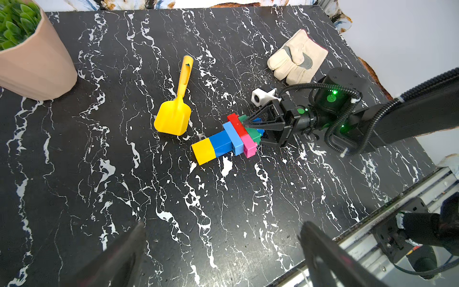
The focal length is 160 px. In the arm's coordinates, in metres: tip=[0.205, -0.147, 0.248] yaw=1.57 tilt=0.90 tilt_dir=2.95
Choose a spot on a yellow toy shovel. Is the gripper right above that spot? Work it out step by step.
Yellow toy shovel: pixel (172, 117)
Spot straight below the gripper: (195, 219)
Offset right in the picture ~ -0.063 m
Offset up in the picture ~ 0.186 m
Picture right, in the arm's axes = (cos(yaw), sin(yaw)) = (cos(1.57), sin(1.57)) = (0.001, 1.000)
Picture up, in the arm's axes = (-sin(yaw), cos(yaw)) = (-1.000, 0.001)
Move = offset right * picture right + offset up * picture up = -0.063 * (0.001, 1.000) + 0.186 * (-1.000, 0.001) = (-0.186, -0.063) m
New position = tip + move = (0.205, -0.147) + (-0.186, -0.063) = (0.019, -0.210) m
Distance to move = sqrt((-0.186)**2 + (-0.063)**2) = 0.196 m
Lined up (within 0.02 m)? 0.196 >= 0.02, so no
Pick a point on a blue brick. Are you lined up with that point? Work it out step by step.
Blue brick: pixel (238, 145)
Spot straight below the gripper: (195, 219)
Offset right in the picture ~ 0.071 m
Offset up in the picture ~ 0.127 m
Picture right, in the arm's axes = (cos(yaw), sin(yaw)) = (cos(1.57), sin(1.57)) = (0.001, 1.000)
Picture up, in the arm's axes = (-sin(yaw), cos(yaw)) = (-1.000, 0.001)
Move = offset right * picture right + offset up * picture up = 0.071 * (0.001, 1.000) + 0.127 * (-1.000, 0.001) = (-0.127, 0.071) m
New position = tip + move = (0.205, -0.147) + (-0.127, 0.071) = (0.078, -0.076) m
Distance to move = sqrt((-0.127)**2 + 0.071**2) = 0.145 m
Lined up (within 0.02 m)? 0.145 >= 0.02, so no
